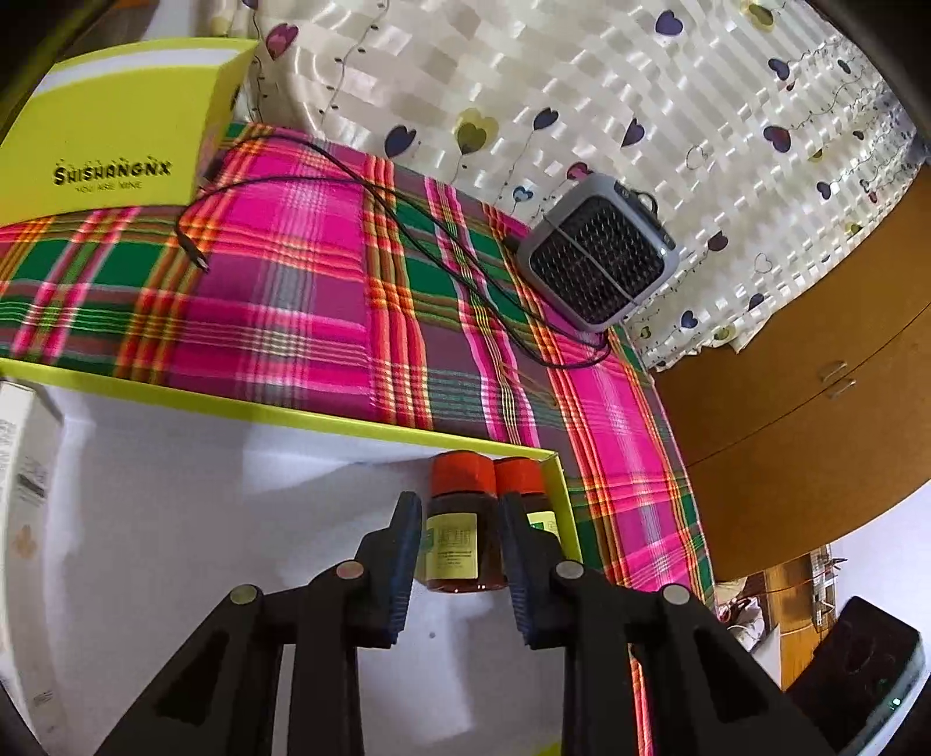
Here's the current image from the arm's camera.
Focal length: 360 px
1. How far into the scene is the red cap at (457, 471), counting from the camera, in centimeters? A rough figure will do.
14
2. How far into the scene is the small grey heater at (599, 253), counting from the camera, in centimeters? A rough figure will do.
27
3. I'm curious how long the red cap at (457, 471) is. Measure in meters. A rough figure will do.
0.03
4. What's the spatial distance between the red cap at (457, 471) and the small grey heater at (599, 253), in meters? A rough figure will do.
0.24
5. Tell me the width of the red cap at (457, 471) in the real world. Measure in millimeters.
17
